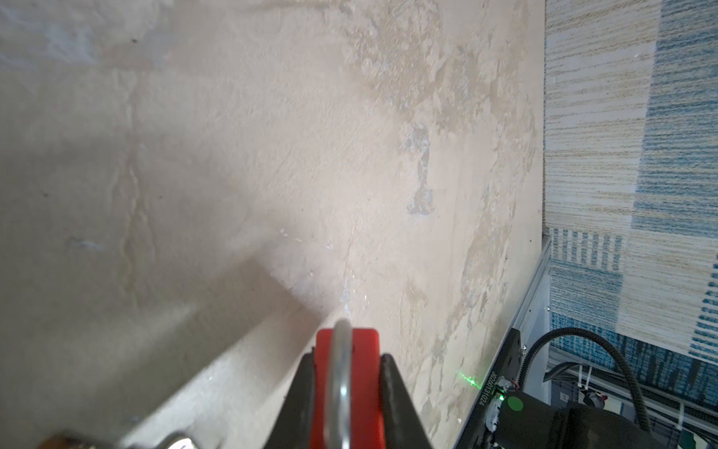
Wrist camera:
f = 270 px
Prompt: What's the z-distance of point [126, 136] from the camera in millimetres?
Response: 74 mm

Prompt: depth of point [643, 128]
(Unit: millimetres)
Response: 367 mm

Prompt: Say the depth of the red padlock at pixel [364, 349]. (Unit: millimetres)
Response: 88 mm

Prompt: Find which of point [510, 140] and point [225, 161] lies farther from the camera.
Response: point [510, 140]

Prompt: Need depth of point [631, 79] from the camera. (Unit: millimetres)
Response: 354 mm

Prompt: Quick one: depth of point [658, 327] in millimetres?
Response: 469 mm

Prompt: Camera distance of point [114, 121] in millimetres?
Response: 71 mm

